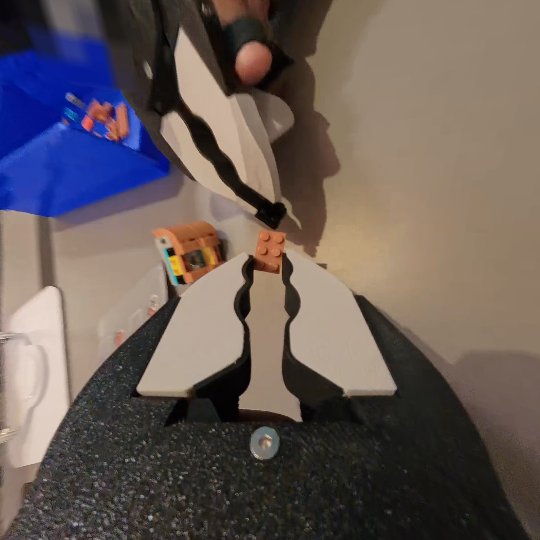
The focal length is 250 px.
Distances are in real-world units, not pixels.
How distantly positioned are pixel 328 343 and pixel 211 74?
13.6 centimetres

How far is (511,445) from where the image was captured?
0.131 m

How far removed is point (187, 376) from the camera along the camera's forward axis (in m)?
0.066

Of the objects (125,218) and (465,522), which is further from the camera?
(125,218)

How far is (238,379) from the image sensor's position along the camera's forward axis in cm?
7.2

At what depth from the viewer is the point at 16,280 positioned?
0.435 meters

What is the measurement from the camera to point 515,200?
14.5 cm

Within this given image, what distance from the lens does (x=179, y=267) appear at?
0.685 feet

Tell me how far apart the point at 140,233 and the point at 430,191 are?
0.290 metres

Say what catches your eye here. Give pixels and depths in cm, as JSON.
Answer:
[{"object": "table", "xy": [452, 201], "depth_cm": 15.9}, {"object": "blurred blue bin", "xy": [50, 156], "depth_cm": 22.6}, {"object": "shiny metal washer", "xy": [264, 447], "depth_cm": 5.2}, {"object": "brown plate", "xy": [270, 251], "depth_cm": 14.5}]

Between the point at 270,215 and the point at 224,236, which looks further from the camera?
the point at 224,236

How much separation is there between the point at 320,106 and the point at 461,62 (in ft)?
0.308

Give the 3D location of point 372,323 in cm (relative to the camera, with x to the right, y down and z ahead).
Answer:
(3.4, 1.8, 8.3)

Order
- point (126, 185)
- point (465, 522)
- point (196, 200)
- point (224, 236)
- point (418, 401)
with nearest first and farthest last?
point (465, 522)
point (418, 401)
point (224, 236)
point (196, 200)
point (126, 185)

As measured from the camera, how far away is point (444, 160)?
164mm

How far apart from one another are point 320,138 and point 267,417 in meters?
0.228

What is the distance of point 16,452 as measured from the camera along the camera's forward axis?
352 mm

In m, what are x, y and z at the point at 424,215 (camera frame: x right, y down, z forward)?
(0.101, -0.035, 0.164)
